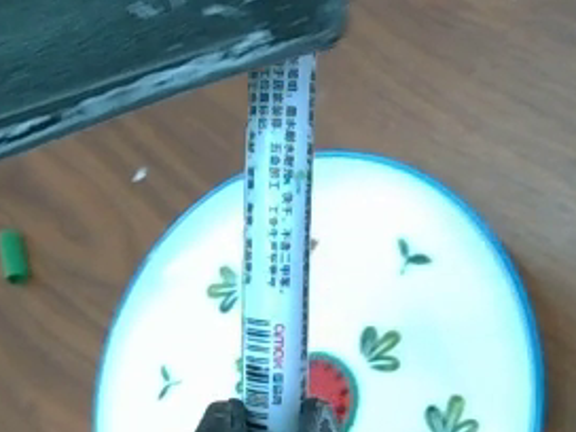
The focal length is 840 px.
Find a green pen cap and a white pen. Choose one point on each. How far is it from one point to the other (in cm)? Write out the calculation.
Green pen cap: at (13, 255), depth ≈ 46.5 cm
White pen: at (276, 270), depth ≈ 13.9 cm
Difference in the image plane ≈ 15.1 cm
Depth difference = 46.5 - 13.9 = 32.6 cm
Total distance = √(difference in the image plane² + depth difference²) = √(15.1² + 32.6²) = 35.9 cm
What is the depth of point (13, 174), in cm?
49.1
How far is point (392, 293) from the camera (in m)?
0.34
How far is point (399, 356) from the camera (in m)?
0.33
